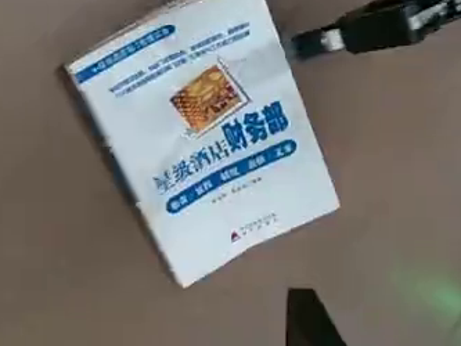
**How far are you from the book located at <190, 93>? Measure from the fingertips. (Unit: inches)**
The book located at <190, 93> is 12.2 in away.

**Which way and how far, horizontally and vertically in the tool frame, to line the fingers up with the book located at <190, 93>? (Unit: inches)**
Move the gripper 1.1 in right and 1.4 in up.

